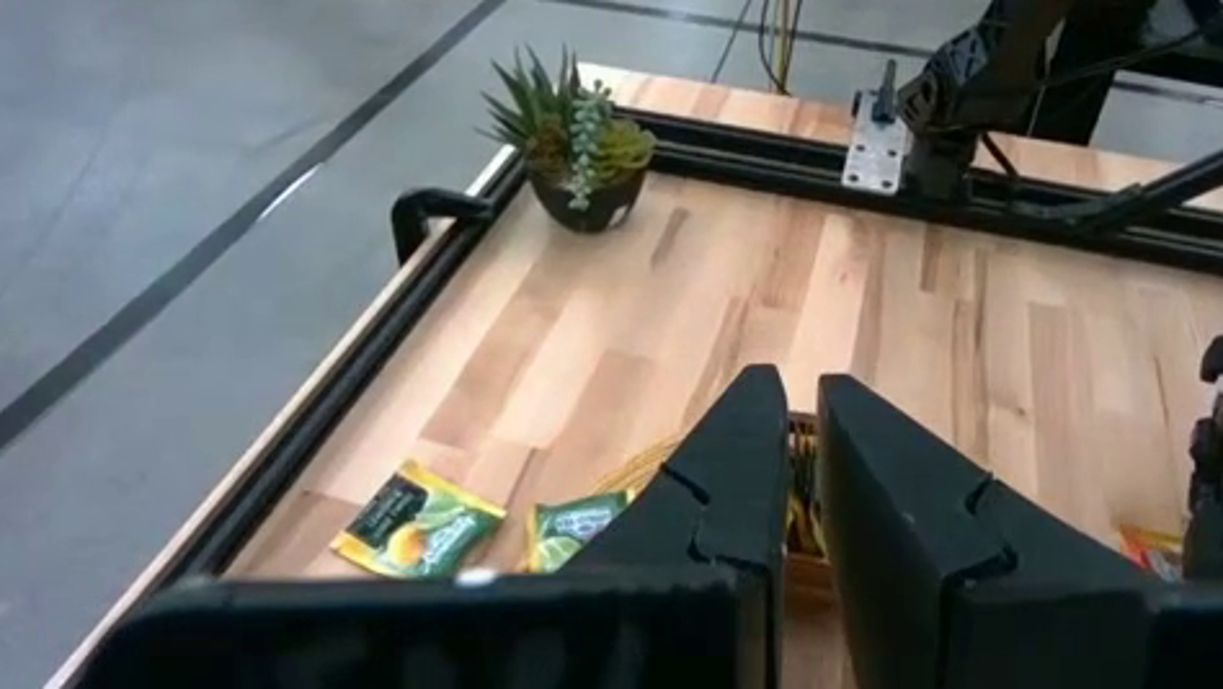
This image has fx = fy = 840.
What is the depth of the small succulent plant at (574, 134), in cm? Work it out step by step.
Physical size ≈ 13.7 cm
Edge pixels: (497, 64), (621, 177)
Size in the image = √((621 - 497)² + (177 - 64)²) = 168 px
Distance = focal length · physical size / size in the image = 840 · 13.7 / 168 = 68.5 cm
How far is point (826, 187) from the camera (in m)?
0.759
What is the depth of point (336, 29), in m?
2.822
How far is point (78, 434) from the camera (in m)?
1.534
